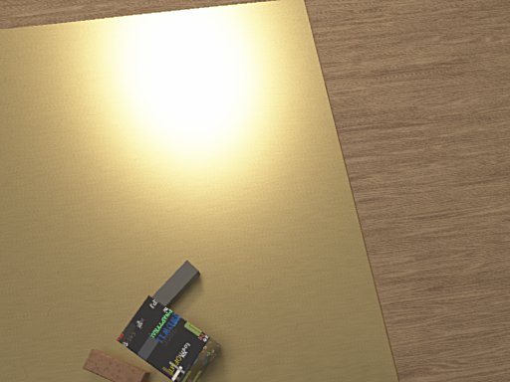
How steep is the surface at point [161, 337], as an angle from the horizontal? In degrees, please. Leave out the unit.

0

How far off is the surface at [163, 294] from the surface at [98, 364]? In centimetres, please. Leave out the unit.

7.9

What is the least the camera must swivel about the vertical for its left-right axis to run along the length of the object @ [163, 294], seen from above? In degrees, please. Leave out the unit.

49

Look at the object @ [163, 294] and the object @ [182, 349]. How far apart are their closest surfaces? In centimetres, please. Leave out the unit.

0.6

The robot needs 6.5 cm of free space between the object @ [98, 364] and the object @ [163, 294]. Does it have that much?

no

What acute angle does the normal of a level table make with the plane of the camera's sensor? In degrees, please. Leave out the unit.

67

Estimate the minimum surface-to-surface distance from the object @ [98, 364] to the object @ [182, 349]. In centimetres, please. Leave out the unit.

1.6

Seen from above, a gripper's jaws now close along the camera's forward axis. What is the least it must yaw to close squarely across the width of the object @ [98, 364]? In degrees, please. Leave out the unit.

21

